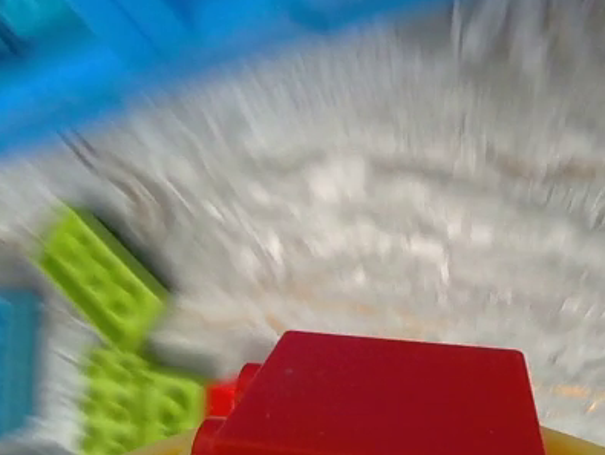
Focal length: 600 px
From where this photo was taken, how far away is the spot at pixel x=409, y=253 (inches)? Looks like 8.3 in.
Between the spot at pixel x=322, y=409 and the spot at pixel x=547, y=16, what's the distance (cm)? About 17.0 cm, straight-line.
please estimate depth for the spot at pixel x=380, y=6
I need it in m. Its depth is about 0.185 m.
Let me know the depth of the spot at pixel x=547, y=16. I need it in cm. 19.1 cm.
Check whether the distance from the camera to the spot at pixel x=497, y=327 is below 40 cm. yes
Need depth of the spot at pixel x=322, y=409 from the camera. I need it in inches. I'd estimate 2.8 in.
